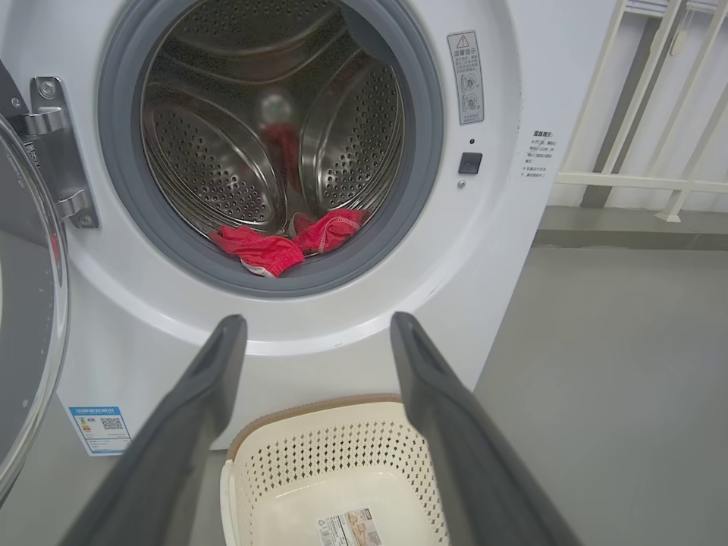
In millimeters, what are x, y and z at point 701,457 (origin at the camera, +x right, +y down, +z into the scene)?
(629, 344, 717)

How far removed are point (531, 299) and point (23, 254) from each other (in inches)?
47.34

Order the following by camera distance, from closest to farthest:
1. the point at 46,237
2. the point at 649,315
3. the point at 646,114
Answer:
the point at 46,237
the point at 649,315
the point at 646,114

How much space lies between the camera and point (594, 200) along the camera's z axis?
178.8 centimetres

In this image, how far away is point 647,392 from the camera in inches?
33.92

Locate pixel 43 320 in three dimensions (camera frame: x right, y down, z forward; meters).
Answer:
(-0.226, 0.033, 0.231)

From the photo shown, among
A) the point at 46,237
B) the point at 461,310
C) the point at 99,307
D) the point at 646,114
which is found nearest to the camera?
the point at 46,237

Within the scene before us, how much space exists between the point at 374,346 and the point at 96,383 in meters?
0.381

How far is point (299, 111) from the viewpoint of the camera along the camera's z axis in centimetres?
70.1

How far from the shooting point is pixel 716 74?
1470 mm

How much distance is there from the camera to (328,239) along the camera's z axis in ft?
1.620

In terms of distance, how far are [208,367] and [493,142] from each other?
1.368 ft

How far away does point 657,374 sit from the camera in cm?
92.3

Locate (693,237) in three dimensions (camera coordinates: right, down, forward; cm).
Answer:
(134.7, -14.4, 164.0)

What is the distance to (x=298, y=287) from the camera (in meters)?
0.464

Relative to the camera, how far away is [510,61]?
375 millimetres

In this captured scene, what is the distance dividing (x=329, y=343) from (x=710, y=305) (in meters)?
1.366

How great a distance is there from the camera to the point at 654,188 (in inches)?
66.32

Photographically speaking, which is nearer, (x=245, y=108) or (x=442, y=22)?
(x=442, y=22)

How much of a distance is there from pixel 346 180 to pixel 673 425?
2.718 ft

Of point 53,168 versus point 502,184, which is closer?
point 53,168

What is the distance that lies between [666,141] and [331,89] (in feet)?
5.011

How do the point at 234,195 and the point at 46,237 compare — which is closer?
the point at 46,237
